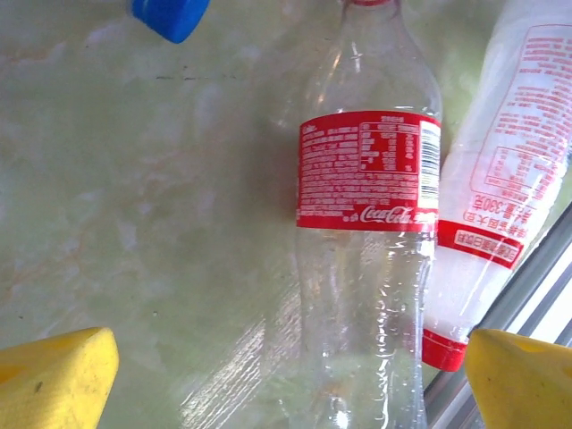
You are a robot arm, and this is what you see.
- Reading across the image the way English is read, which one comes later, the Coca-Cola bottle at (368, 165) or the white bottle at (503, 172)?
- the white bottle
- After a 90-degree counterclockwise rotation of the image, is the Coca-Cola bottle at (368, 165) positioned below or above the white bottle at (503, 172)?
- below
